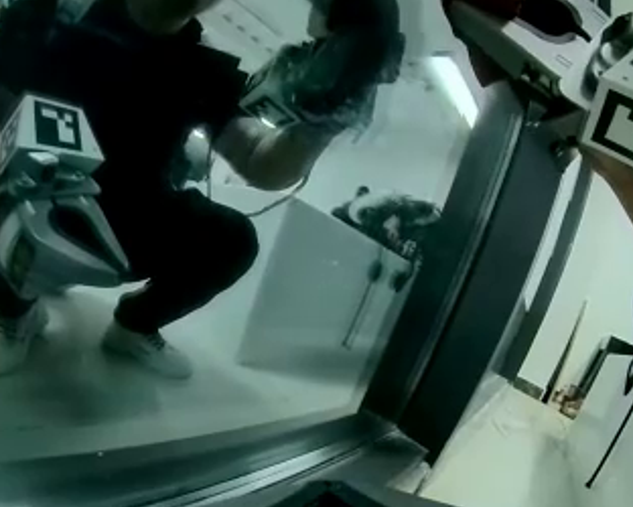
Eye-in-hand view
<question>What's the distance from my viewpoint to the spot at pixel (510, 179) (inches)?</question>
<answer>20.4 in</answer>
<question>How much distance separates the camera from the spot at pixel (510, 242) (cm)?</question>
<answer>49.1 cm</answer>
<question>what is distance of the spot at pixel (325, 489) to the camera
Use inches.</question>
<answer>3.2 in</answer>
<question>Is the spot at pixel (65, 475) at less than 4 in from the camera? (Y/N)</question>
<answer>N</answer>
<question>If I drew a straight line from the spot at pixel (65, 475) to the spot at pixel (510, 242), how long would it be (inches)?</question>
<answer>26.7 in</answer>
